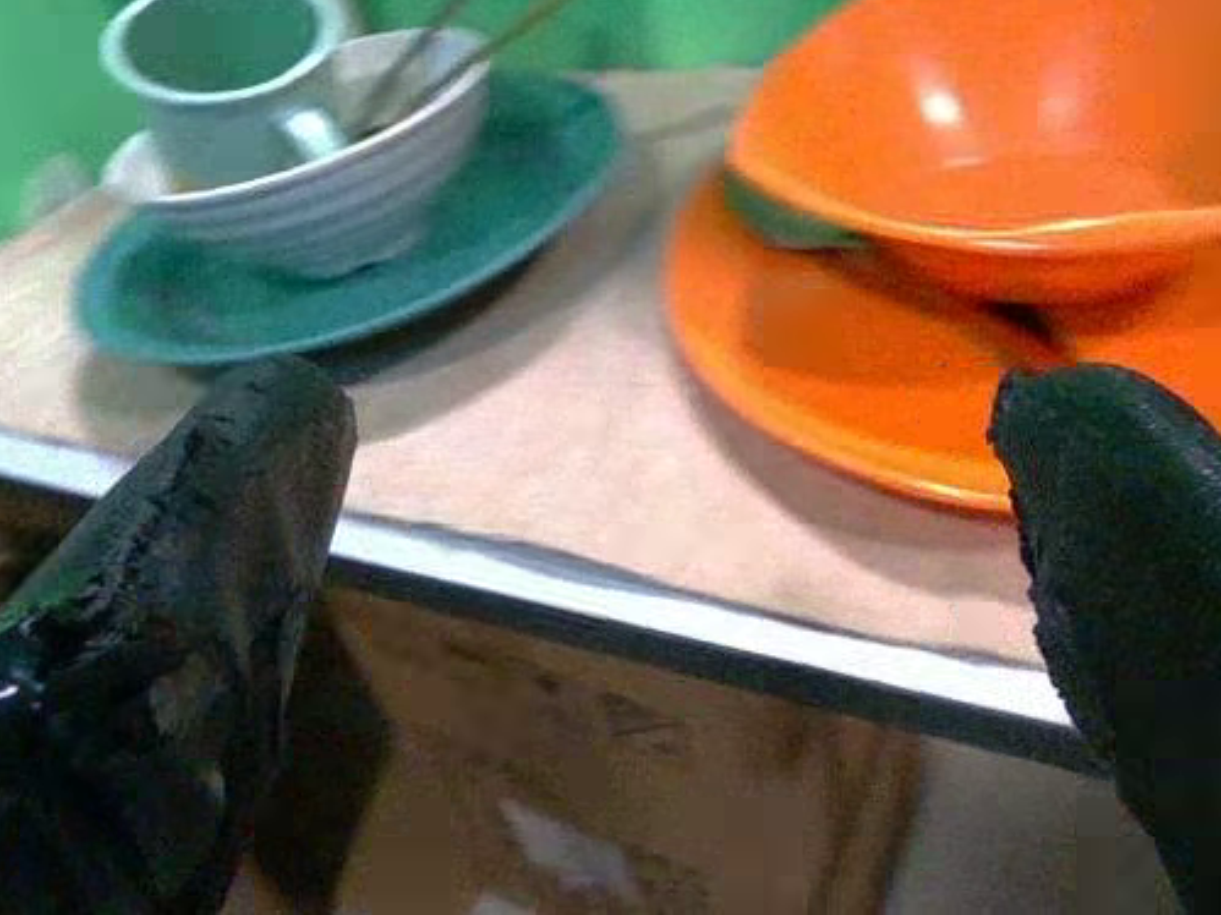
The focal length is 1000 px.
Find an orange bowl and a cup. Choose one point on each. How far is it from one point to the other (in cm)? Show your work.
Orange bowl: pixel (1038, 138), depth ≈ 34.4 cm
Cup: pixel (206, 101), depth ≈ 32.6 cm
Gap in the image plane ≈ 28.2 cm
Depth gap = 34.4 - 32.6 = 1.8 cm
Distance = sqrt(gap in the image plane^2 + depth gap^2) = sqrt(28.2^2 + 1.8^2) = 28.3 cm
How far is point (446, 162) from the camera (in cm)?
35.9
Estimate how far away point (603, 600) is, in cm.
24.1
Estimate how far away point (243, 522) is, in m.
0.07
